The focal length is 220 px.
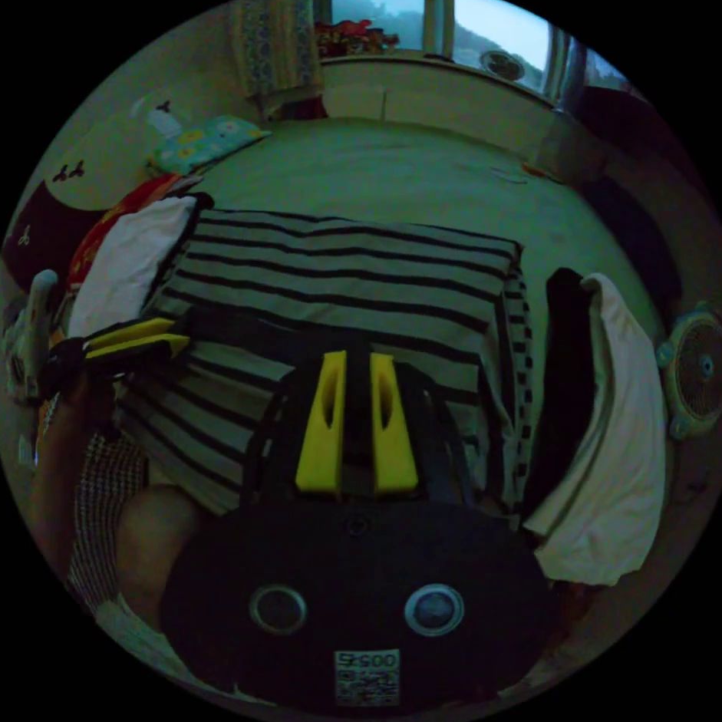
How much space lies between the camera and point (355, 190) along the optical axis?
359 mm

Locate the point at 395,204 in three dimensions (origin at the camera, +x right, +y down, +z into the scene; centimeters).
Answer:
(6.4, -29.3, 33.8)

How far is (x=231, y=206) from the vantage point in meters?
0.350

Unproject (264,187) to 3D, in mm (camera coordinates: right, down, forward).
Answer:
(-234, -417, 387)

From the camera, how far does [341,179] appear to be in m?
0.387

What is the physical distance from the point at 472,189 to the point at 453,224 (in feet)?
0.773

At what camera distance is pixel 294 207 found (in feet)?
1.087

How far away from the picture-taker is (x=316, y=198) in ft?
1.132

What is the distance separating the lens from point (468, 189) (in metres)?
0.391

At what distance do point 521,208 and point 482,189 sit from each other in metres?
0.111

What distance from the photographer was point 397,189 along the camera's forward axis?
0.366 metres

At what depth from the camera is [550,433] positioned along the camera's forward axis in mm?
169

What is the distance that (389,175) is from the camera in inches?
15.84

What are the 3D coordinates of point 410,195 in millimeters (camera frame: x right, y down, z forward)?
(99, -340, 358)

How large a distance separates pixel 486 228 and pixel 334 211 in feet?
0.936

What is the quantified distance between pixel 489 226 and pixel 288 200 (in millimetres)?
399

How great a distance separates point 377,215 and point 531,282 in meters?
0.281
